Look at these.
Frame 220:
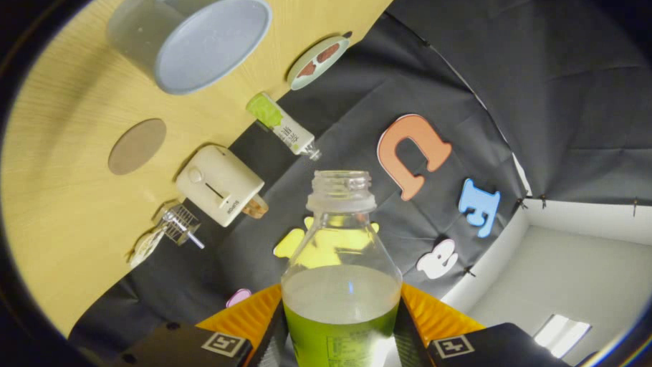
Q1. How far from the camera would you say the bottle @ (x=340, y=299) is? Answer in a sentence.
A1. The depth is 0.089 m.

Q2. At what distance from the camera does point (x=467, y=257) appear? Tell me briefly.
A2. Somewhere near 1.053 m.

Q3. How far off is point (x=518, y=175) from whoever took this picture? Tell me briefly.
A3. Depth: 0.991 m.

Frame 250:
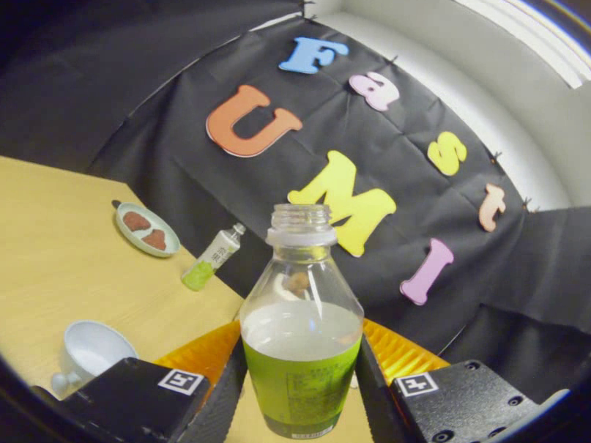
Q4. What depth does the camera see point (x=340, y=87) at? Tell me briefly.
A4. About 0.841 m from the camera.

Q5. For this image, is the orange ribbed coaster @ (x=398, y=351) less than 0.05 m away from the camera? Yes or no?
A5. No.

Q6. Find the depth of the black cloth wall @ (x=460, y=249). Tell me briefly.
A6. Estimated at 0.848 m.

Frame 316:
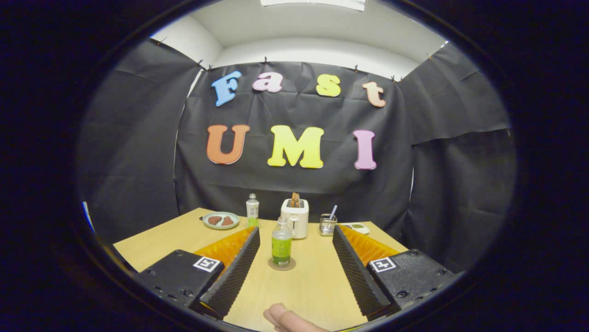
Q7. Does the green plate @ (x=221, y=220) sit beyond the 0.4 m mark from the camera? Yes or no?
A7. Yes.

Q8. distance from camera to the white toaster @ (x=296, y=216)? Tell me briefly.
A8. 0.600 m.

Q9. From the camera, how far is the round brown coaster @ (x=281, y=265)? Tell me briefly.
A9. About 0.391 m.

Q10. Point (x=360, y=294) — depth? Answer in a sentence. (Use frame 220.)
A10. It's 0.090 m away.

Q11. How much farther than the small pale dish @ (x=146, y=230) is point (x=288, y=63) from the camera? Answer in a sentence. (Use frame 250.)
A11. Depth difference is 0.231 m.

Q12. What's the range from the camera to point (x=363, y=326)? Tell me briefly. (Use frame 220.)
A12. Roughly 0.086 m from the viewpoint.

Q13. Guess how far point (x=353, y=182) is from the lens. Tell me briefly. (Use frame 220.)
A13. About 0.105 m.

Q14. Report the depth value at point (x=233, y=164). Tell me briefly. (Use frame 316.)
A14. Around 0.886 m.

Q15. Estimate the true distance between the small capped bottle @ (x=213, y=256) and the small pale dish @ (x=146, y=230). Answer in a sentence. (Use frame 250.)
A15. It comes to 0.247 m.

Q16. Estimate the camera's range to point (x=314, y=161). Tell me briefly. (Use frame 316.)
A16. Around 0.909 m.

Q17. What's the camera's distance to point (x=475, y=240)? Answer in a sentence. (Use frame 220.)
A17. I'd say 1.034 m.

